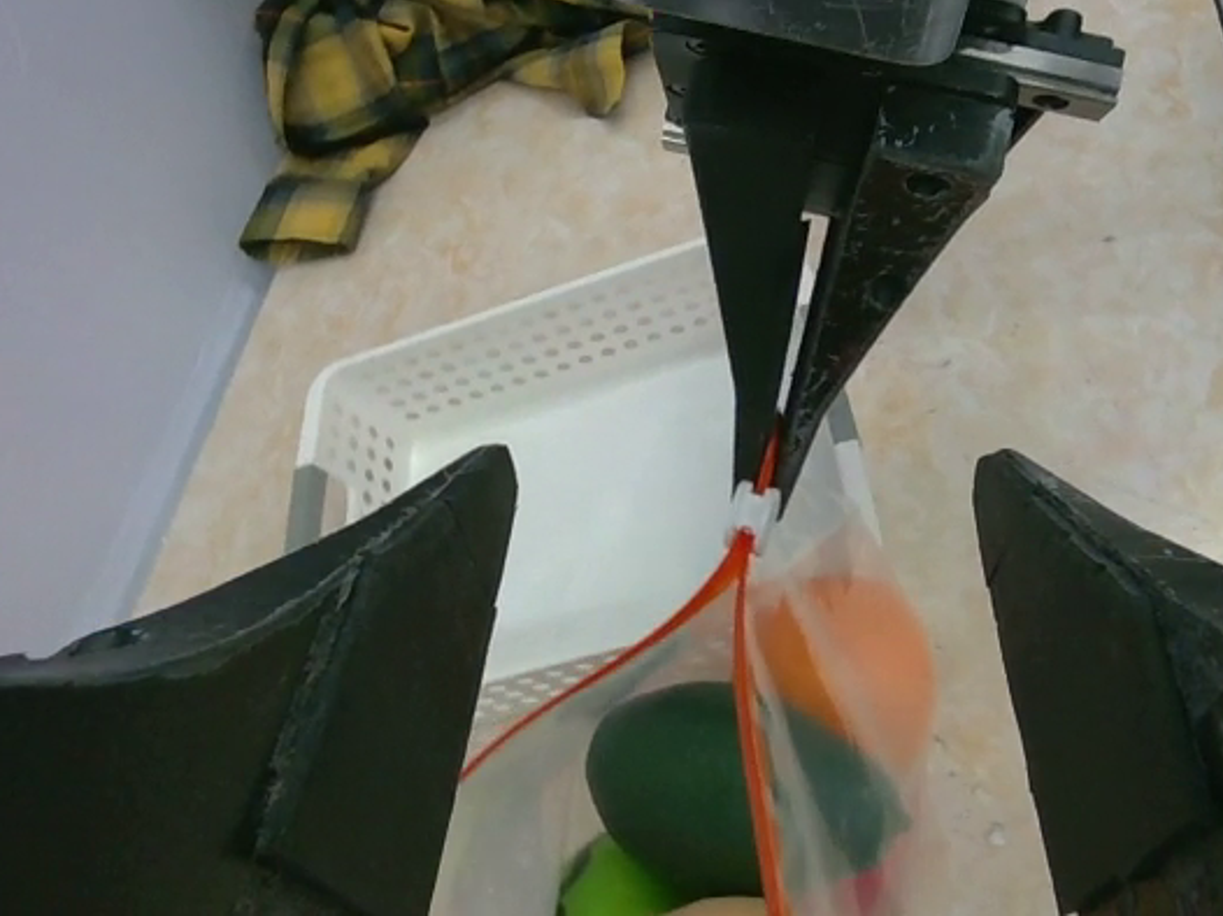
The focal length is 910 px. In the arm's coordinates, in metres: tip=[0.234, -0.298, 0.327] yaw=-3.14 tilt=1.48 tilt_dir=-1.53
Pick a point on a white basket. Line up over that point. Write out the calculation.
White basket: at (596, 375)
Going straight down, the gripper lands at: (1005, 785)
Offset right in the picture ~ -0.206 m
Offset up in the picture ~ 0.235 m
Picture right, in the arm's axes = (cos(yaw), sin(yaw)) = (cos(-3.14), sin(-3.14)) = (-1.000, -0.002)
Picture up, in the arm's axes = (-sin(yaw), cos(yaw)) = (0.002, -1.000)
Move = offset right * picture right + offset up * picture up = -0.206 * (-1.000, -0.002) + 0.235 * (0.002, -1.000) = (0.206, -0.235) m
New position = tip + move = (0.234, -0.298) + (0.206, -0.235) = (0.440, -0.533) m
Distance to move = sqrt(0.206**2 + (-0.235)**2) = 0.313 m
Already lined up (within 0.02 m)? 0.313 >= 0.02, so no
